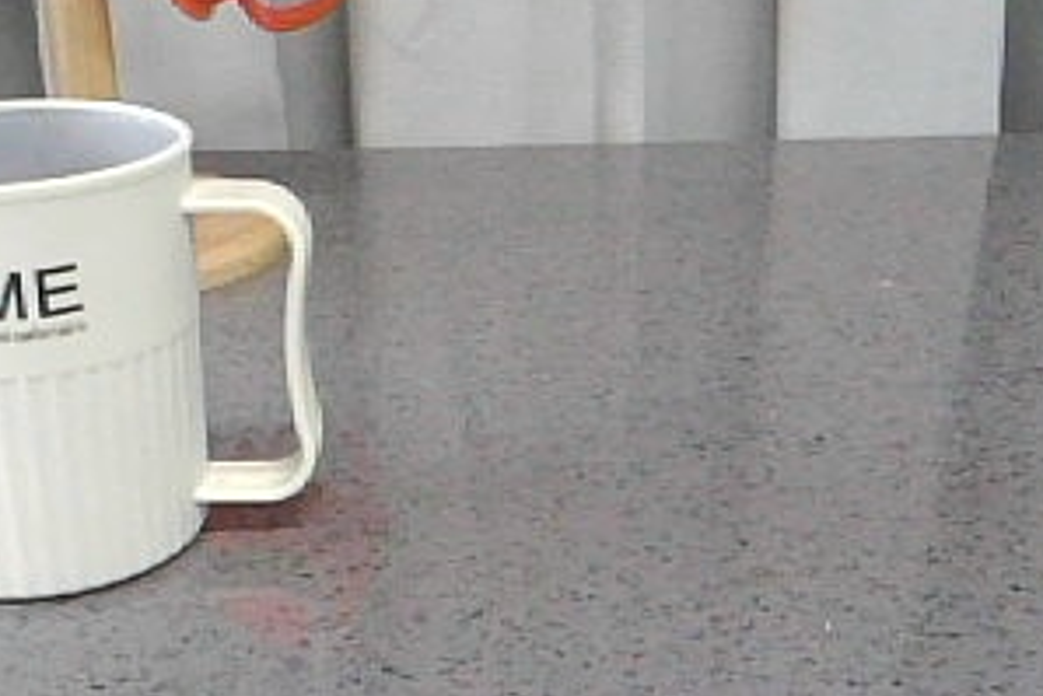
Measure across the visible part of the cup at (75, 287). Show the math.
Physical size ~ 11.9 cm
Edges: (38, 101), (132, 574)
Apparent size = sqrt((132 - 38)**2 + (574 - 101)**2) = 482 px
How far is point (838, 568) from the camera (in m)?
0.40
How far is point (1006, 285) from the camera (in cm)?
57.1
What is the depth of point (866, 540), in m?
0.41
